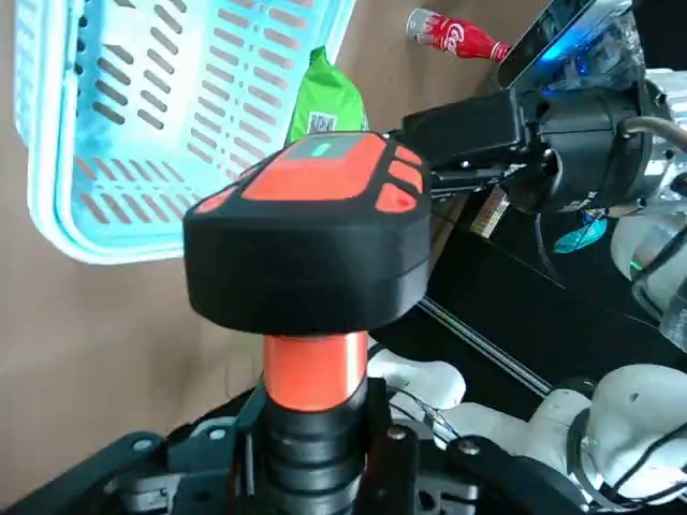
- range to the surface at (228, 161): 504 millimetres
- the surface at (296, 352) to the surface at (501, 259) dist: 1335 millimetres
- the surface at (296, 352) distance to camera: 107 millimetres
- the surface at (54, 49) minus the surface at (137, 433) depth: 141 millimetres
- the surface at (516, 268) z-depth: 1310 millimetres
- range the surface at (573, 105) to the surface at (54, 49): 315 millimetres
